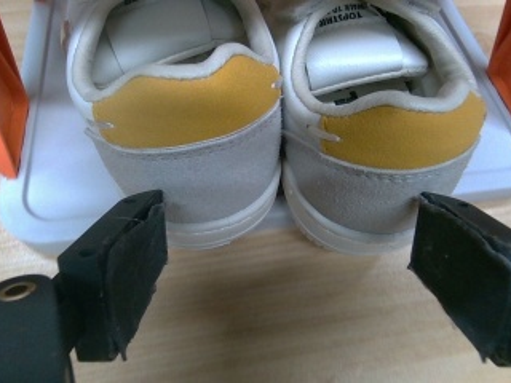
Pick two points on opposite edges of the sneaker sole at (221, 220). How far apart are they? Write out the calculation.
Real size ≈ 3.4 cm
Edge pixels: (173, 245), (274, 194)
Size in the image = √((274 − 173)² + (245 − 194)²) = 113 px
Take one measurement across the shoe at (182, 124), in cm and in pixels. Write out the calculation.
Real size ≈ 4.5 cm
Edge pixels: (88, 124), (280, 124)
Size in the image = 280 − 88 = 192 px
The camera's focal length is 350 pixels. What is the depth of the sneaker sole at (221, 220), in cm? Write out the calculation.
Depth = focal length × real size ÷ size in the image = 350 × 3.4 ÷ 113 = 10.5 cm
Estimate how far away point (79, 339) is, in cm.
6.4
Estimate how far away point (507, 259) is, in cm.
6.4
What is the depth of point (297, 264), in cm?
14.3
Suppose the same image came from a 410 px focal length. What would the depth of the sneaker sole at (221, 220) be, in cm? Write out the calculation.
Depth = focal length × real size ÷ size in the image = 410 × 3.4 ÷ 113 = 12.3 cm
